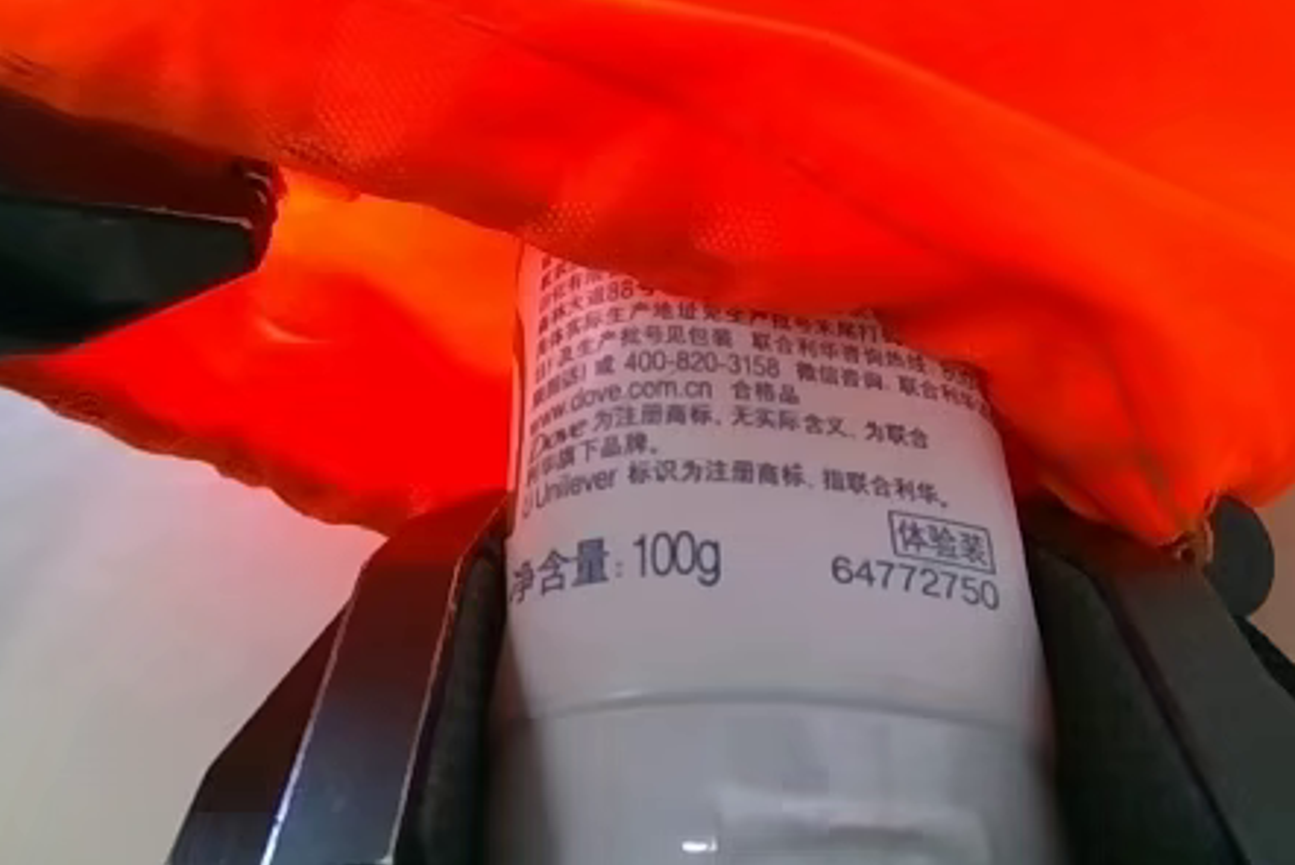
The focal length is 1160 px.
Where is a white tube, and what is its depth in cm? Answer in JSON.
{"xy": [774, 790], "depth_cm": 6.3}
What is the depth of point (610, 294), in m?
0.078
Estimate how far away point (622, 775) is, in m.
0.064
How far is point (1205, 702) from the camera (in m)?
0.062
